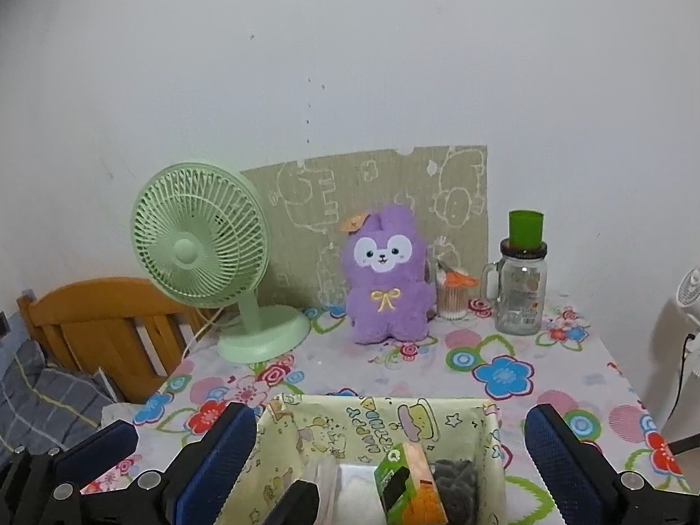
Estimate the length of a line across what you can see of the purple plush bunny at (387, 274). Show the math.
Physical span: about 22.1 cm
Edges: (380, 208), (395, 340)
Span in the image = sqrt((395 - 380)^2 + (340 - 208)^2) = 133 px
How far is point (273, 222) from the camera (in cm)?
60.3
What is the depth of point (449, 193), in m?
0.56
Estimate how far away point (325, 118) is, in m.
0.51
